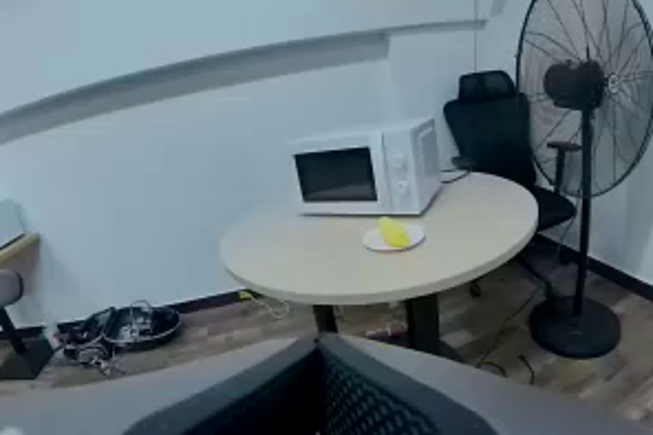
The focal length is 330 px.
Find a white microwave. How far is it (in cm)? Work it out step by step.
Position in the image: (382, 168)
Endpoints: (361, 129), (373, 212)
Span in the image = sqrt((373 - 361)**2 + (212 - 129)**2) = 84 px
Physical span ~ 24.8 cm
Depth = focal length * physical span / span in the image = 330 * 24.8 / 84 = 97.4 cm
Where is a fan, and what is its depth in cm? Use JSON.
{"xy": [590, 67], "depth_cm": 91.4}
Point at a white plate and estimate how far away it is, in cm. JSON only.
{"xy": [373, 239], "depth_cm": 82.7}
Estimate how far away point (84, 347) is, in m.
1.580
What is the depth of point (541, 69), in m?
1.064
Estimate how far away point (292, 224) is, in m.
1.101
